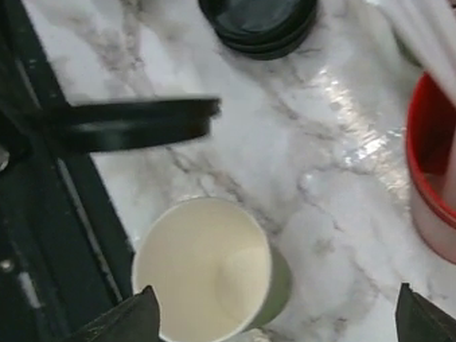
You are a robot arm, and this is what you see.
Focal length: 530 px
Query: How far into the scene is the separate black lid at (143, 124), counting from the camera? (in mm) Roughly is fine. Leave out the unit.
Result: 221
Query: Is the cup at (215, 272) within a radius of 100 mm around the gripper fingertips?
Result: No.
Query: In order to align with the separate black lid at (143, 124), should the arm translate left or right?
Result: left
